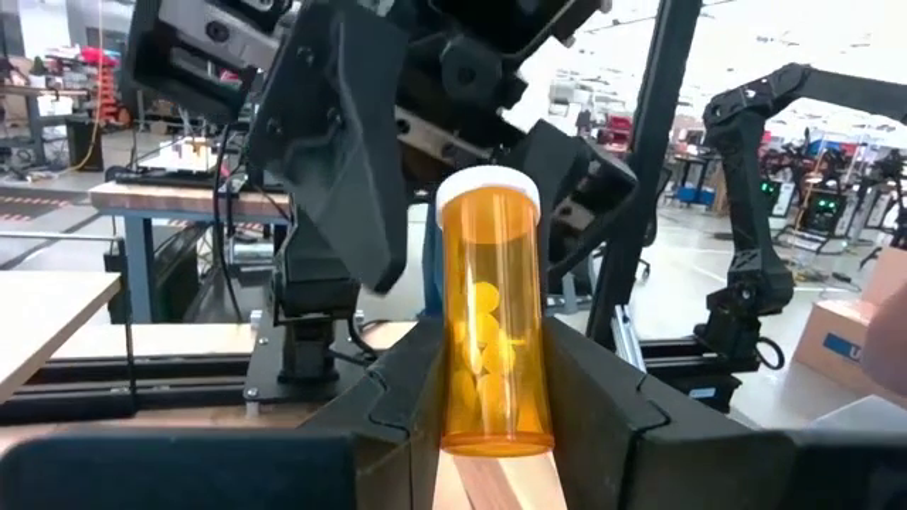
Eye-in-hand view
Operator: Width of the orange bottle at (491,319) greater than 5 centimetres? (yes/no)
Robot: no
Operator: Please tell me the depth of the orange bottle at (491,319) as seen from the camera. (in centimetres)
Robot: approximately 9.6 centimetres
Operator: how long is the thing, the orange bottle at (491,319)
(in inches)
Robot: approximately 2.3 inches
